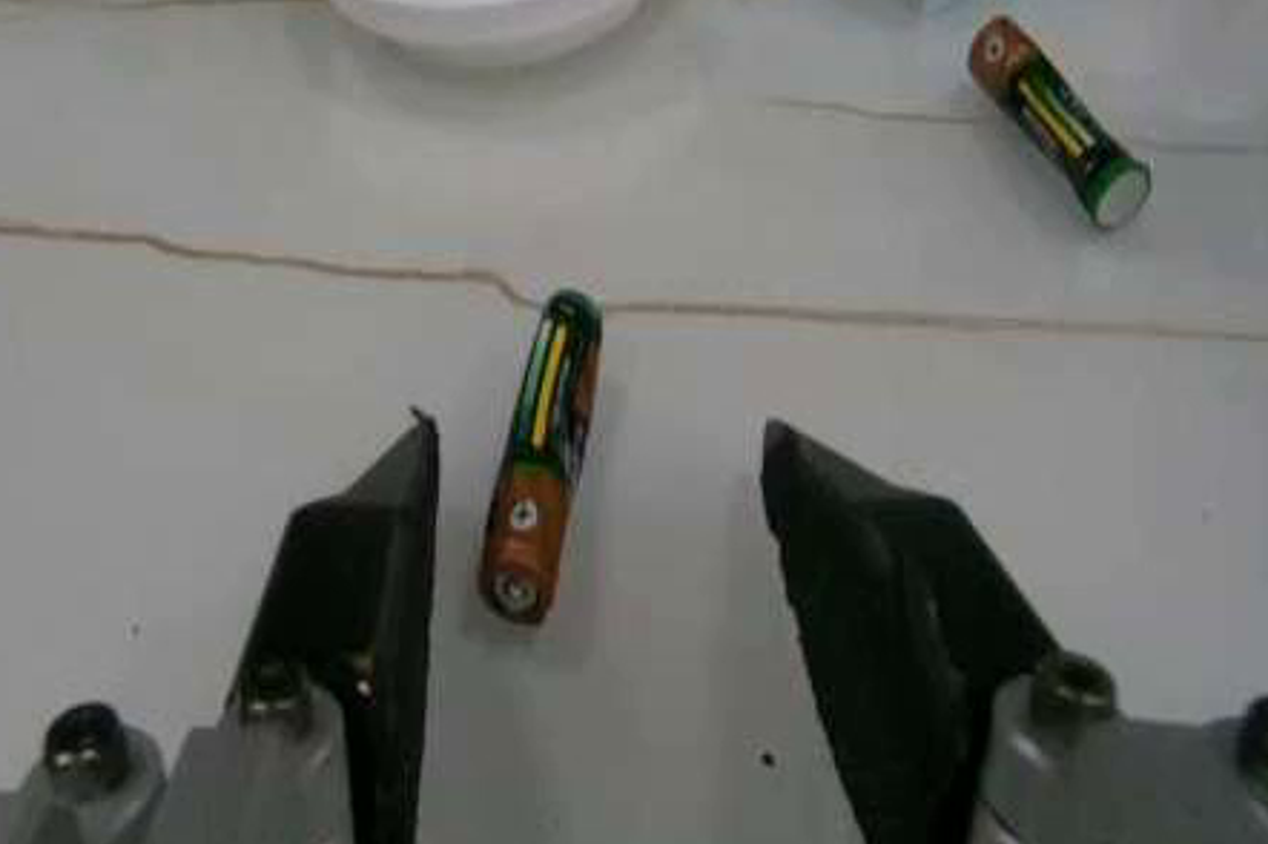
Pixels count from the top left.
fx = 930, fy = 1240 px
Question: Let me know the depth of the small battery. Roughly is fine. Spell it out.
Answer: Twelve centimetres

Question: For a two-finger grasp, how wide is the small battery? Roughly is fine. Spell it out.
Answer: One centimetre

